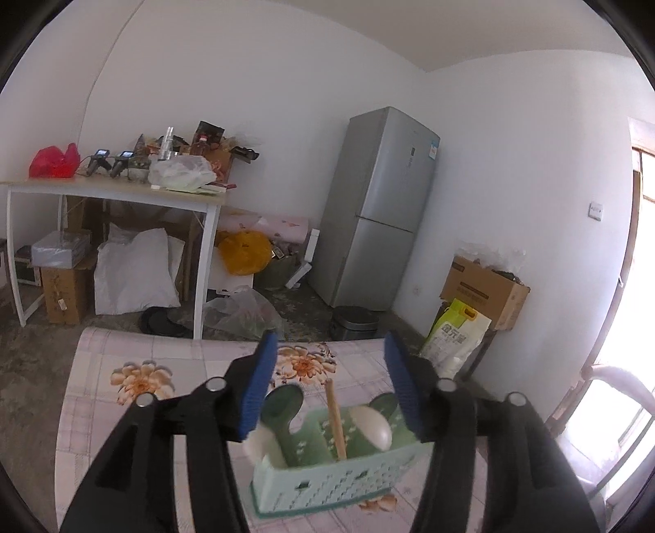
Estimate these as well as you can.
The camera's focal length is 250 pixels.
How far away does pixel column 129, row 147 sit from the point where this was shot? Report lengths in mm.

1214 millimeters.

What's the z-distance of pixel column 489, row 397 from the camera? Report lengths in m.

1.216 meters.

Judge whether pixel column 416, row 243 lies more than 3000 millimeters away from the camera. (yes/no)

No.

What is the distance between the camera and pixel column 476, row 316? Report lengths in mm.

1122 millimeters.

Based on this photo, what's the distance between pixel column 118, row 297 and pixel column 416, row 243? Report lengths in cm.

214.5 centimeters.

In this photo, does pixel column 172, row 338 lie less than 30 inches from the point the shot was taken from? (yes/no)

Yes.

